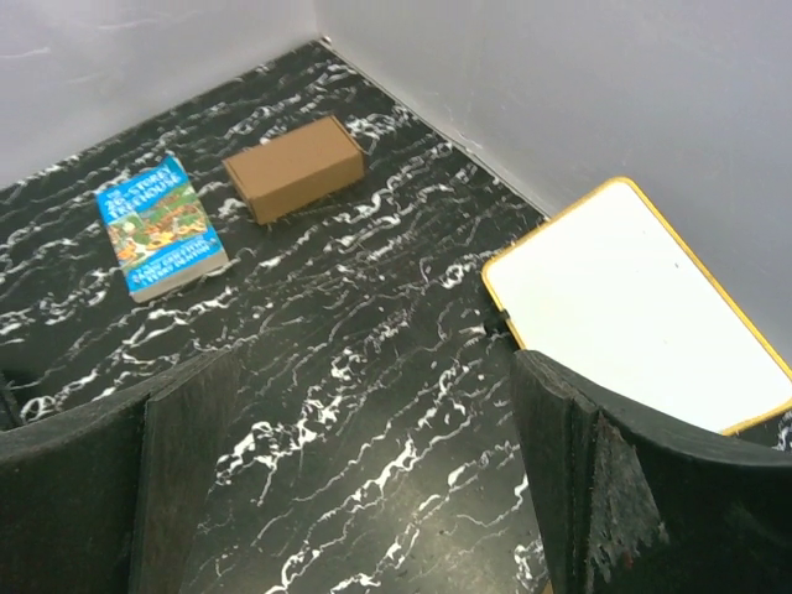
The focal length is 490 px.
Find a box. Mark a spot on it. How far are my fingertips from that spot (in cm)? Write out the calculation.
Where the fingertips would meet: at (370, 356), depth ≈ 14.9 cm
Box: at (312, 161), depth ≈ 70.1 cm
Ahead = object depth - fingertip depth = 70.1 - 14.9 = 55.2 cm
Right of the fingertips ≈ -11.4 cm
Down from the fingertips ≈ -21.9 cm
Total distance = √(ahead² + right² + down²) = √(55.2² + (-11.4)² + (-21.9)²) = 60.5 cm
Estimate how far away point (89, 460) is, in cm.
7.4
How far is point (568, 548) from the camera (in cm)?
10.2
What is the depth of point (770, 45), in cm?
43.0
